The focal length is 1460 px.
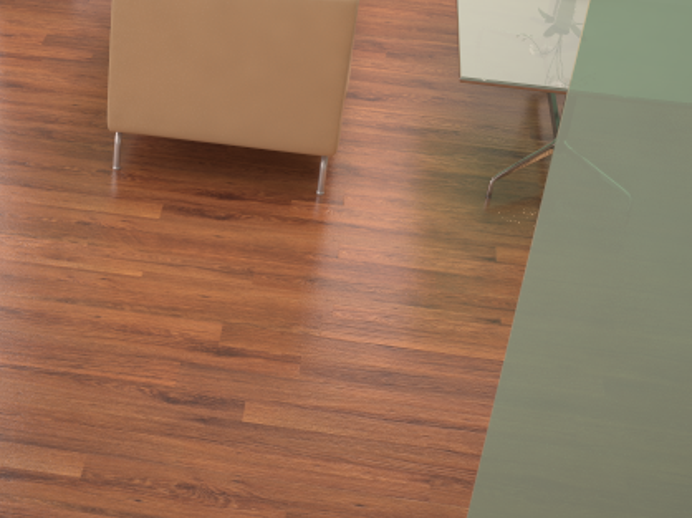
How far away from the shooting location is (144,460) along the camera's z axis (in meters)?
4.12

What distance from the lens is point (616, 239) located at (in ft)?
10.7

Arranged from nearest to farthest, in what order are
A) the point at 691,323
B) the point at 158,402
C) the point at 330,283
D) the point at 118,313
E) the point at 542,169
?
the point at 691,323, the point at 158,402, the point at 118,313, the point at 330,283, the point at 542,169

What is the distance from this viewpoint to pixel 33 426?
4.18 m

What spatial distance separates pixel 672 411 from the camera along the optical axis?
348 cm

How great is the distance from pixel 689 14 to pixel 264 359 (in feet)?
6.66

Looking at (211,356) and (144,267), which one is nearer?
(211,356)

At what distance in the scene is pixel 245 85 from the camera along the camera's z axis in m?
5.34

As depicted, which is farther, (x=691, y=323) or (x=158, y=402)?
(x=158, y=402)

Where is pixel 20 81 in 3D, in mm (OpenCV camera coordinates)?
(-1370, -752, 6100)

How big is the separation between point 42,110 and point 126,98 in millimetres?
672

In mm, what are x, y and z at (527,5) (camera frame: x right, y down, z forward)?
(690, -978, 5888)

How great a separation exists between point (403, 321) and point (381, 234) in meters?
0.56

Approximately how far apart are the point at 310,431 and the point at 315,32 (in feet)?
5.19

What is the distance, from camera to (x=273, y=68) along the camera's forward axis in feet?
17.4

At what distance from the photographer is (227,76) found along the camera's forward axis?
17.5ft

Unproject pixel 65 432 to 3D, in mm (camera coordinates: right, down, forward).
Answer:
(-813, 505, 4173)

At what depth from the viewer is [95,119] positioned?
5882mm

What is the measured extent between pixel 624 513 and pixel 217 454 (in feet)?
3.85

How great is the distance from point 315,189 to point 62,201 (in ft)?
3.18

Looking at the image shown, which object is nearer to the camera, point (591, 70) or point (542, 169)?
point (591, 70)

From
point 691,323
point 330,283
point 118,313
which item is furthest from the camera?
point 330,283

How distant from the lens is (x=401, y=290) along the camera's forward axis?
507cm
